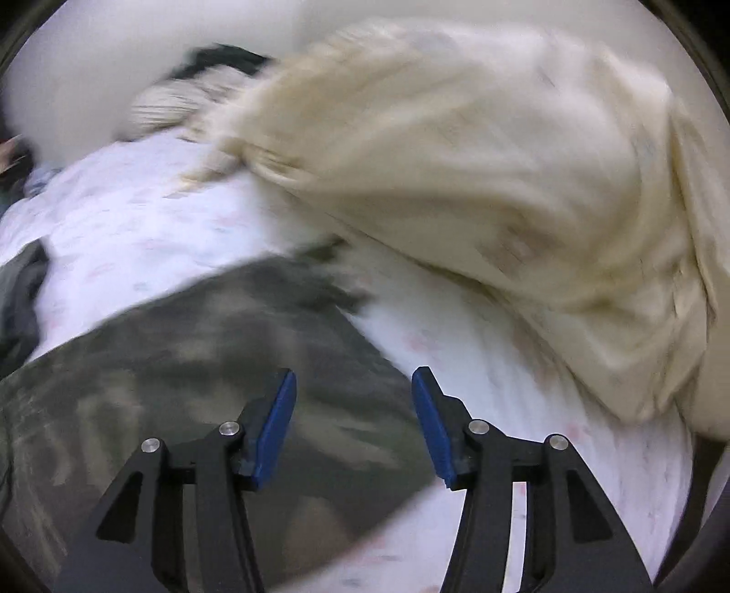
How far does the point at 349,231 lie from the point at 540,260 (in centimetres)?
21.2

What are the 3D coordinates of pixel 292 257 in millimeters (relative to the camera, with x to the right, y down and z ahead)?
(-65, -47, 286)

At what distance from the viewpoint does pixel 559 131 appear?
141 mm

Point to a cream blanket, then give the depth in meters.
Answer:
(501, 159), 0.170 meters

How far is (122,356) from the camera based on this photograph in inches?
7.14

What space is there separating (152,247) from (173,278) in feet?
0.25

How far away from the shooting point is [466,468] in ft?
0.20

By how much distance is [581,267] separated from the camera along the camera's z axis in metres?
0.18

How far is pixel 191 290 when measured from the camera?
0.791 ft

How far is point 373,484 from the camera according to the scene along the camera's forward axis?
0.15m

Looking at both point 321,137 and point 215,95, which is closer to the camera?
point 321,137

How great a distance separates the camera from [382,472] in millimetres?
157

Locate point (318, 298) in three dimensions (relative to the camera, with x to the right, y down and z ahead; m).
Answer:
(-0.032, -0.004, 0.252)

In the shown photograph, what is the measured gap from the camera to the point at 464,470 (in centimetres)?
6.2

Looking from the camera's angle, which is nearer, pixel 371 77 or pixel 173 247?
pixel 371 77

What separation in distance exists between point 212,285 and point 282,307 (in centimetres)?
7.9

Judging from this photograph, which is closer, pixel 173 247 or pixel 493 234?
pixel 493 234

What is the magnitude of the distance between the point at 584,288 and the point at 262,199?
0.39 metres
